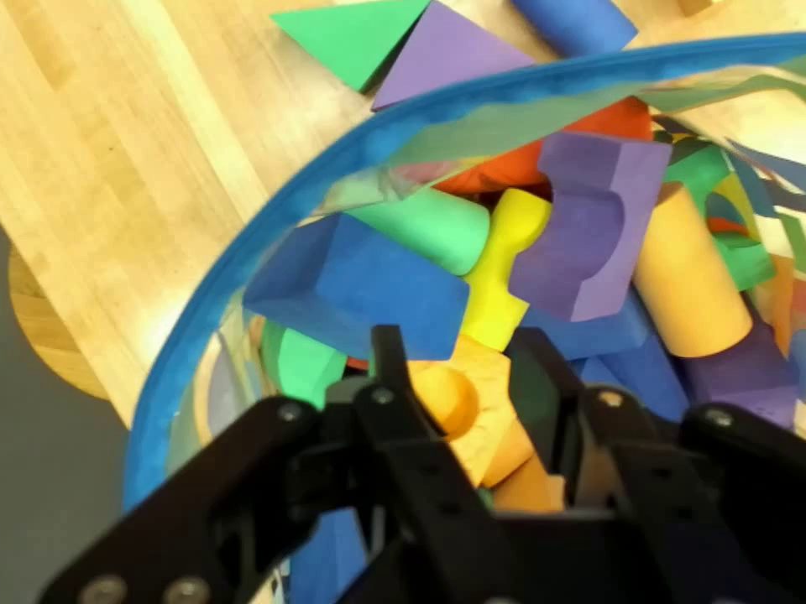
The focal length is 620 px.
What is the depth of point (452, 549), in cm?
7.7
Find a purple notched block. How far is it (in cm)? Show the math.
Pixel: (580, 221)
Opposite edges: (565, 320), (609, 136)
Apparent size = sqrt((609 - 565)^2 + (320 - 136)^2) = 189 px
True size: about 7.7 cm
Distance = focal length * true size / apparent size = 620 * 7.7 / 189 = 25.3 cm
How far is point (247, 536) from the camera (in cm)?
9.9
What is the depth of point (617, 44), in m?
0.362
